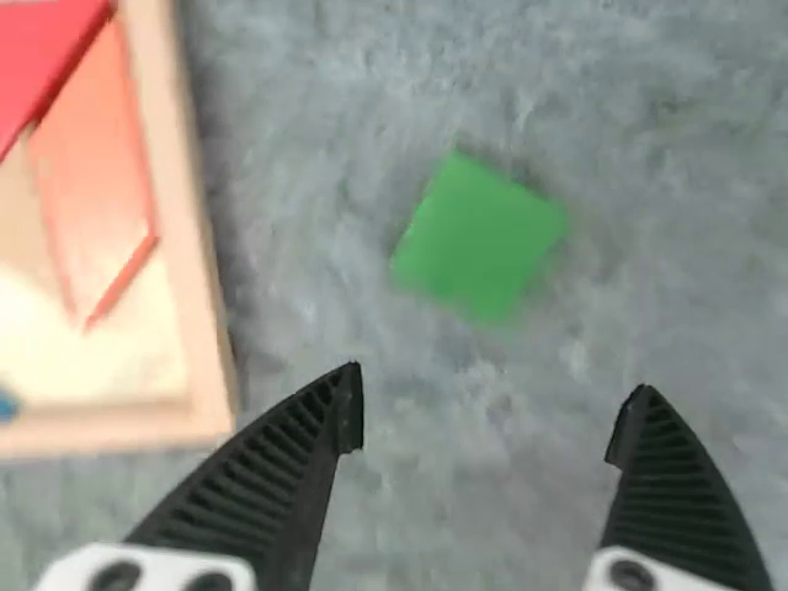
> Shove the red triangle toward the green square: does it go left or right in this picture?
right
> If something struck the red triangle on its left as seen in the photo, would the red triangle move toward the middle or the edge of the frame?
the middle
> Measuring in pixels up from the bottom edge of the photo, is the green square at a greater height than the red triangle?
no
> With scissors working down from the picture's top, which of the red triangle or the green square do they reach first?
the red triangle
